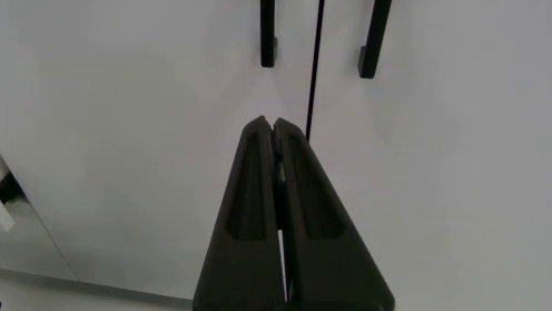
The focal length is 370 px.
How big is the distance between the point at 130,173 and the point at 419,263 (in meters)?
0.360

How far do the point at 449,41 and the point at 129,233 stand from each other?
1.477 ft

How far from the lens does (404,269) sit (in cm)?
46.3

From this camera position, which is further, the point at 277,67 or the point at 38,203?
the point at 38,203

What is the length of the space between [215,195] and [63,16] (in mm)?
247

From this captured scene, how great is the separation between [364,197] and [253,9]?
221mm

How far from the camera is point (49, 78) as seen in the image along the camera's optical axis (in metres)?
0.335

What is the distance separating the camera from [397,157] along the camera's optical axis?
344mm

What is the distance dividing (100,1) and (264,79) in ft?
0.487

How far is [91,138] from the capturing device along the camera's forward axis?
15.14 inches

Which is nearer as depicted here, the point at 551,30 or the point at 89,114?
the point at 551,30

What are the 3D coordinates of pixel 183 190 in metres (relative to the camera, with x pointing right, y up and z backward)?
(-0.112, -0.042, -0.431)

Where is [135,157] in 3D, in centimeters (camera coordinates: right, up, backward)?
(-15.9, -0.3, -39.9)

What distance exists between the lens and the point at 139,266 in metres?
0.561

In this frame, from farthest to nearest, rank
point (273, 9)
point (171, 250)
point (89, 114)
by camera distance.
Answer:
point (171, 250) > point (89, 114) > point (273, 9)

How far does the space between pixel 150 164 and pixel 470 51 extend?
1.069 ft

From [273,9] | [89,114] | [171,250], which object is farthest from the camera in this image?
[171,250]

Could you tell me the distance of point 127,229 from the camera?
1.624 ft

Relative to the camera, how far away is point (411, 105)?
12.04 inches

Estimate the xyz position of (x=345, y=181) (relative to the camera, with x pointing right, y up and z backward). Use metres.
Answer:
(0.070, -0.026, -0.374)

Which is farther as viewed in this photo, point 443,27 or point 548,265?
point 548,265

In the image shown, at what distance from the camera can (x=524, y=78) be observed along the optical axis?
0.282 m

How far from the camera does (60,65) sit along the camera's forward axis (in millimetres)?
323
